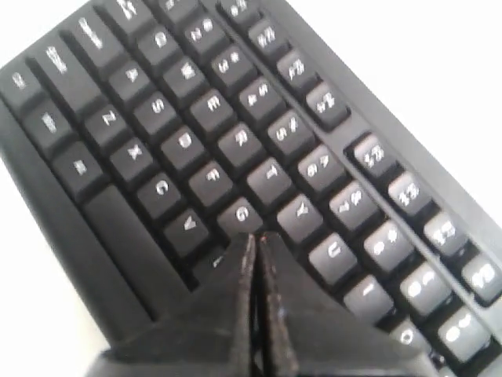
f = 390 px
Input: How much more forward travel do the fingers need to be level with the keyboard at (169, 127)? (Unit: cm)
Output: Close to 5.9 cm.
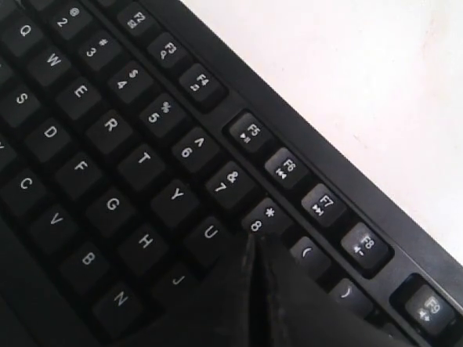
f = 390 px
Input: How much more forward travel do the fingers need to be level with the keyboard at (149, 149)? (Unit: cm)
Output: Close to 4.0 cm.
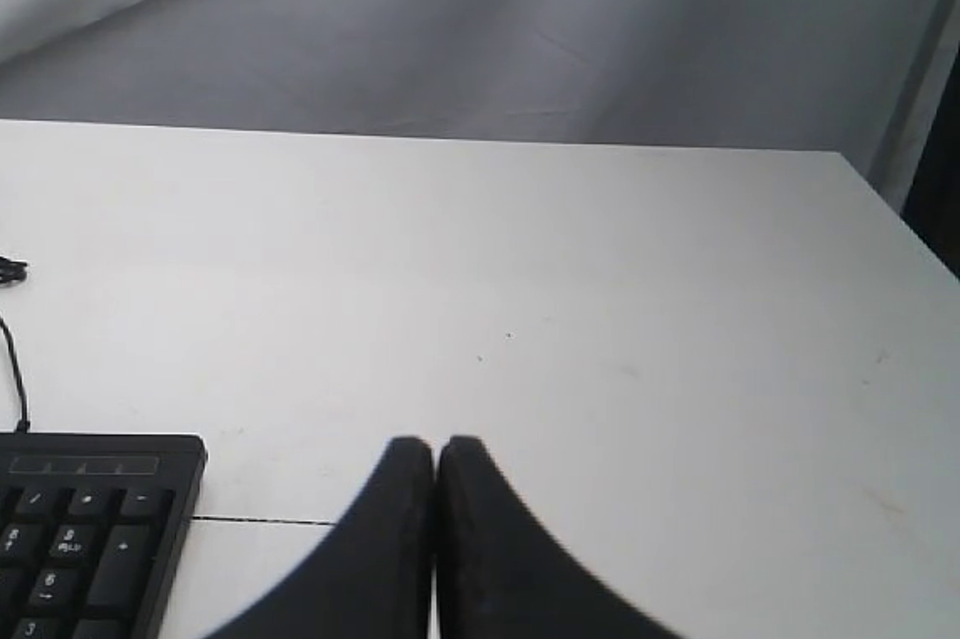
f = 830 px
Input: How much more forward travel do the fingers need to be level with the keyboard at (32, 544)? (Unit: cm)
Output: Close to 14.9 cm.
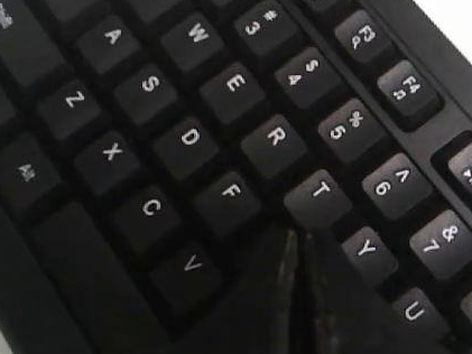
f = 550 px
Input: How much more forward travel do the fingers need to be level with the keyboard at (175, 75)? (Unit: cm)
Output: Close to 5.1 cm.
